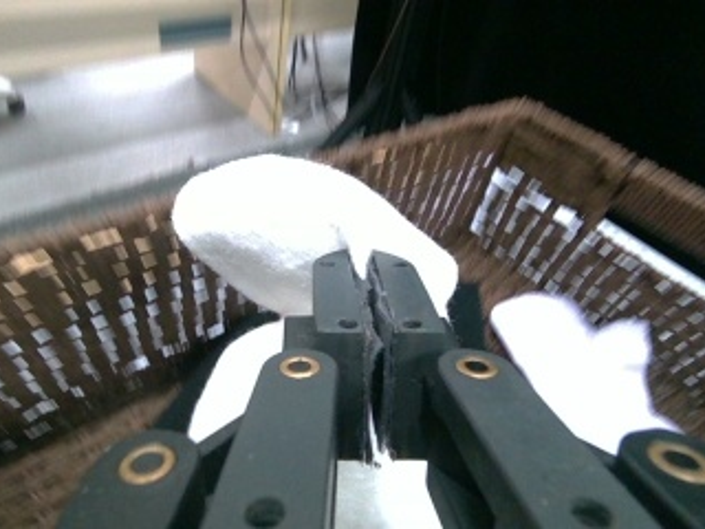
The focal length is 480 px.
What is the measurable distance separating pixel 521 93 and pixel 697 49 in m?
0.385

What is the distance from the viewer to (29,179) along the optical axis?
1.278 metres

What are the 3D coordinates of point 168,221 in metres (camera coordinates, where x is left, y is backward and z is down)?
(0.081, -0.204, -0.019)

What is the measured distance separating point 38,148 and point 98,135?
0.594ft

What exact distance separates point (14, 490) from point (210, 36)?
137.7cm

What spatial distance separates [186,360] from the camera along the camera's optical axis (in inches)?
11.04

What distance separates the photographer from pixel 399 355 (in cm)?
8.1

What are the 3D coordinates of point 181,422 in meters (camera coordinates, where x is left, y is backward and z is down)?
(0.085, -0.229, 0.078)

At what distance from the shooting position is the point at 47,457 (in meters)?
0.223

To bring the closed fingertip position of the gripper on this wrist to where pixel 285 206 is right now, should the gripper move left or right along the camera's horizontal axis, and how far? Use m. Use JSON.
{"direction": "left", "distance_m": 0.018}

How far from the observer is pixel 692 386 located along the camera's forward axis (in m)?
0.321

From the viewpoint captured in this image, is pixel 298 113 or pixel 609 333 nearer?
pixel 609 333

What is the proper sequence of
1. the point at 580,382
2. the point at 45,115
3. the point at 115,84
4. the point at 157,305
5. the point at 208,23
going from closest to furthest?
1. the point at 157,305
2. the point at 580,382
3. the point at 208,23
4. the point at 45,115
5. the point at 115,84

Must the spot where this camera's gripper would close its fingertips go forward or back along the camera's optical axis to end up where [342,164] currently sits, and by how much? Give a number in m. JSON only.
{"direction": "forward", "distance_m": 0.143}

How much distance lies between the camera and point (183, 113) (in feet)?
5.447

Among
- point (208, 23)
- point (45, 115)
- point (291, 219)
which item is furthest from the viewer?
point (45, 115)

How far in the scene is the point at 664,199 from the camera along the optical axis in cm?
29.0

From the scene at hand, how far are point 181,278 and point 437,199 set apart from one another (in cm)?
19.0

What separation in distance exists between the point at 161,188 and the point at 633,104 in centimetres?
118.1

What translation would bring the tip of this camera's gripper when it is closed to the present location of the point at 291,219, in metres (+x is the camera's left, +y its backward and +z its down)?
(0.017, -0.018, -0.020)

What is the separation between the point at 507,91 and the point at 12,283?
1307 millimetres

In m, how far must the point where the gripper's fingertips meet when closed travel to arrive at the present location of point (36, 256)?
0.133

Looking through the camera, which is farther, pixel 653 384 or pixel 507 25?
pixel 507 25

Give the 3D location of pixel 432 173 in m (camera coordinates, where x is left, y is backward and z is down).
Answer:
(-0.052, -0.319, -0.060)

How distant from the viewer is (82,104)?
5.238 ft

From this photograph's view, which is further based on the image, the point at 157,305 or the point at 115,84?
the point at 115,84

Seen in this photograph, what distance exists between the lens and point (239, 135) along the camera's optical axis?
1.621m
